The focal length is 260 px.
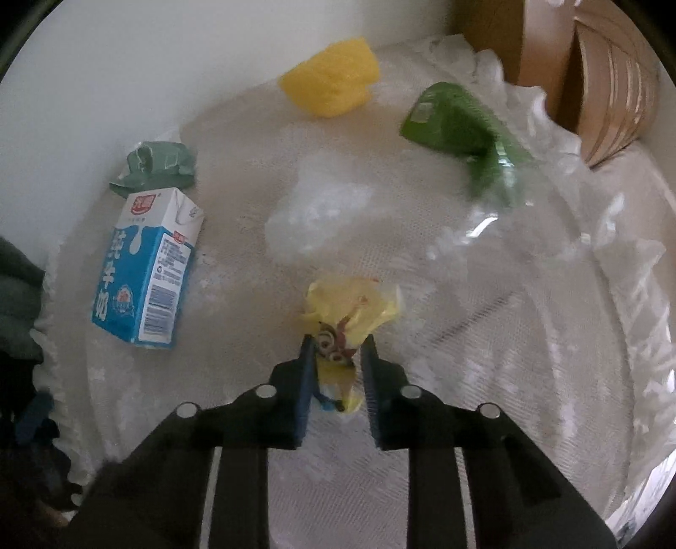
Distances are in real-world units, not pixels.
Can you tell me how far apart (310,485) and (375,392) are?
0.316 feet

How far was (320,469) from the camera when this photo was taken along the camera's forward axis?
12.0 cm

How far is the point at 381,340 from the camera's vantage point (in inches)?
5.36

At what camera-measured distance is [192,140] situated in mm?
205

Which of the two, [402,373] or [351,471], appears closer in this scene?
[402,373]

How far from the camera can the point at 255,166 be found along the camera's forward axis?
0.594ft

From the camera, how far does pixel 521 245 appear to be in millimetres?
136

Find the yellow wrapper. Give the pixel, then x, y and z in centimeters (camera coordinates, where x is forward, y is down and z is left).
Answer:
(347,312), at (12.0, 1.6, -0.5)

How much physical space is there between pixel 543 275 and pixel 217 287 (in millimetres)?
213

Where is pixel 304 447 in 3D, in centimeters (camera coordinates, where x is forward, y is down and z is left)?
(12.5, 9.6, 1.9)

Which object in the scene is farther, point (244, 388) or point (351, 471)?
point (244, 388)

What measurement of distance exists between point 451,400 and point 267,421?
0.333 feet

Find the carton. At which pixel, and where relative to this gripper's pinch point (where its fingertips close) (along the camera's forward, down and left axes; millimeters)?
[148,270], offset (-5, -41, 113)

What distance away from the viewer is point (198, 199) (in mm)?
181

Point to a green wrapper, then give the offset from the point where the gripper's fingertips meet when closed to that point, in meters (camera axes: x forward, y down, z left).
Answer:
(460, 127), offset (0.015, -0.142, -0.085)

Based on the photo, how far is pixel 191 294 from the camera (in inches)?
6.31

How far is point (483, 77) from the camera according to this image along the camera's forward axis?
17.2 cm

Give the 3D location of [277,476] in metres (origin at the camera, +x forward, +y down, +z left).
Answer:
(0.121, 0.120, 0.036)

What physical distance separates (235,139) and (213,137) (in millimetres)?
31

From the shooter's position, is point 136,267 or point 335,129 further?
point 335,129

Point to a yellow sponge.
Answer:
(333, 80)
